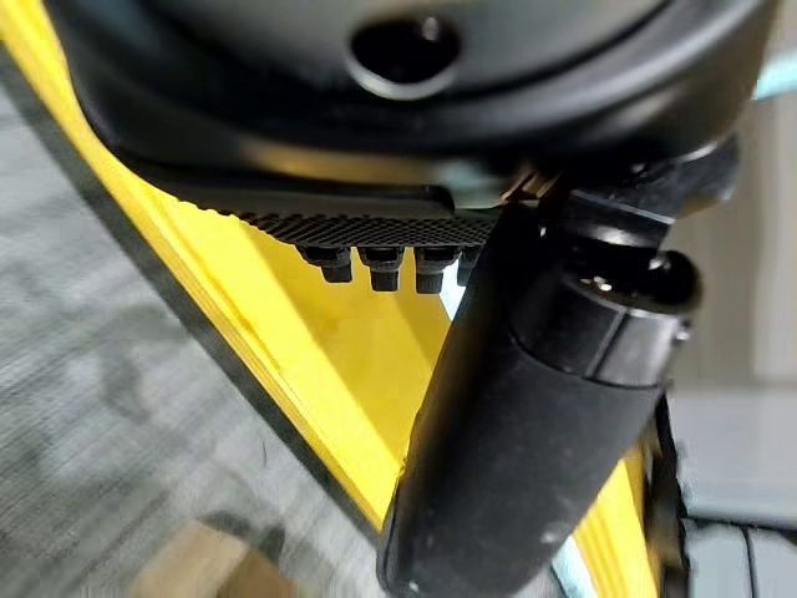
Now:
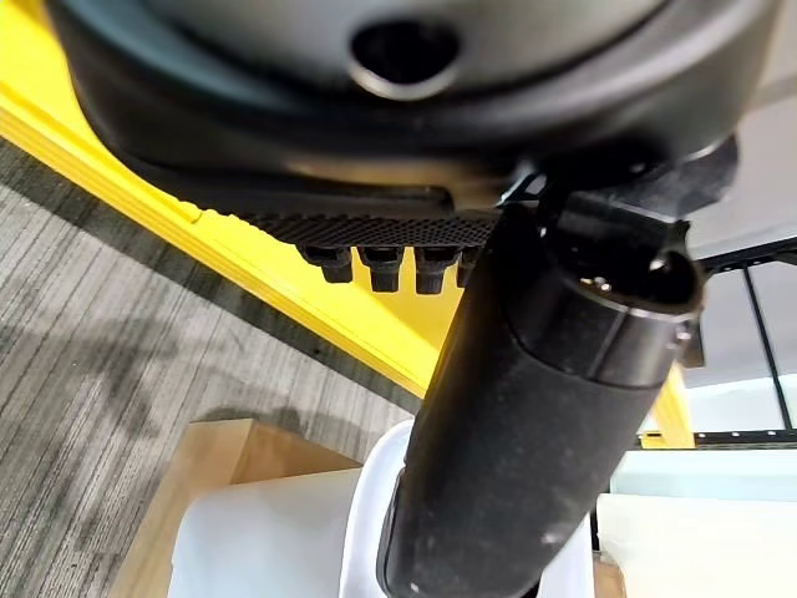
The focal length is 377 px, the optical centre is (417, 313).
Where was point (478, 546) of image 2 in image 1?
on the gripper
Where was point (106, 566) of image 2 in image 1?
out of view
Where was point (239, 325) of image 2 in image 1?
[271, 440]
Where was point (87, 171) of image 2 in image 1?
[230, 325]
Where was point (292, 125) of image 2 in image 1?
on the gripper
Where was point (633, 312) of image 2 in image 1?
on the gripper
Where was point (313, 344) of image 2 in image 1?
[323, 471]
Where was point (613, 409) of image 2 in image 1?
on the gripper
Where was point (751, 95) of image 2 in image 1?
on the gripper
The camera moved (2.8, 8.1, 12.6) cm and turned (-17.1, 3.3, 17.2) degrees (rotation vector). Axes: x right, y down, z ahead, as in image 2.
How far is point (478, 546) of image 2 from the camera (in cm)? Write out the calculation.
Same point in image 1: it moves with the camera, so can't triangulate
Depth by eye ≈ 8.2 cm
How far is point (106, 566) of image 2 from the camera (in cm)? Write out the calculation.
Same point in image 1: out of view, so can't triangulate
Depth by eye ≈ 45.9 cm
